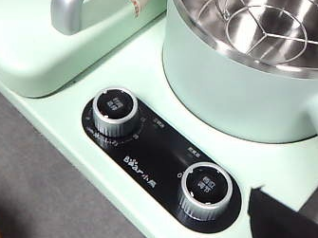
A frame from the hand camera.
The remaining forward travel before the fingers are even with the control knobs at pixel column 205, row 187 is 13 cm.
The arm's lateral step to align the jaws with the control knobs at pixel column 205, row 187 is 6 cm right.
